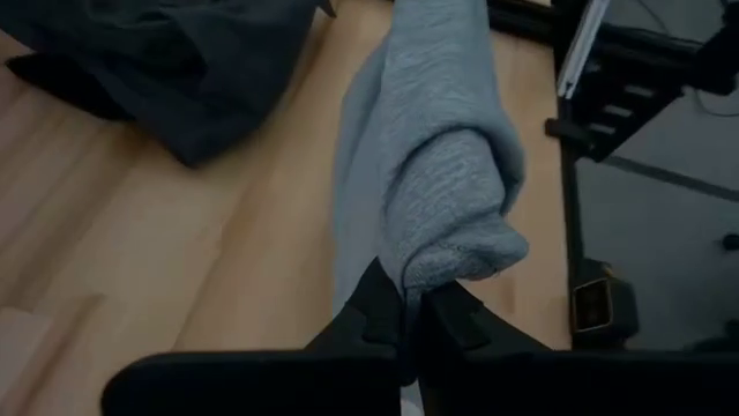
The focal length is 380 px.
The range from the camera to the surface at (270, 194) is 37.7 cm.
In this image, the depth of the surface at (255, 148) is roughly 40.1 cm.
The distance between the lens and the surface at (36, 198) is 33.5 cm.
The surface at (180, 325) appears at a camera distance of 30.3 cm.
